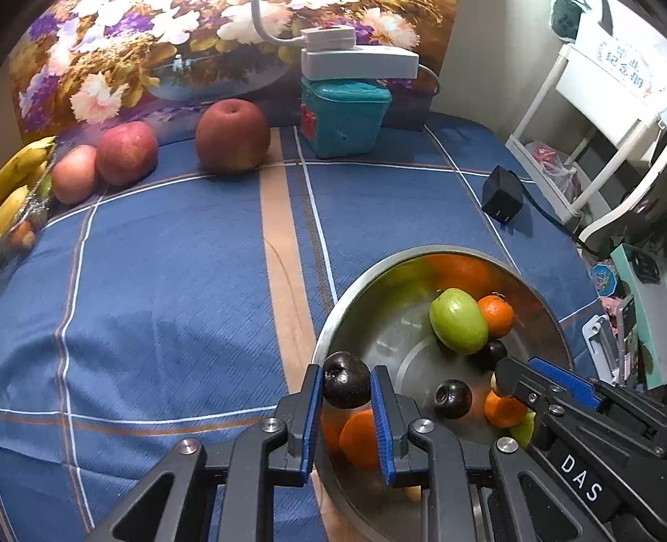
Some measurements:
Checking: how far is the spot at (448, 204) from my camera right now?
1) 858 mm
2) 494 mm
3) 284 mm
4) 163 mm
3
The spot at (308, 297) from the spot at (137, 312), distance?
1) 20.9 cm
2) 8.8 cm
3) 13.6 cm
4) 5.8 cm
3
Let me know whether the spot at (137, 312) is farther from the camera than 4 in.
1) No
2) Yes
2
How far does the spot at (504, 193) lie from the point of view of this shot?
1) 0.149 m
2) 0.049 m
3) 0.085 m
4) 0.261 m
4
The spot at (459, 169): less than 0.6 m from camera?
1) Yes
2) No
1
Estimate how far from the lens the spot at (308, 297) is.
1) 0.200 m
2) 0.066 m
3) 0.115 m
1
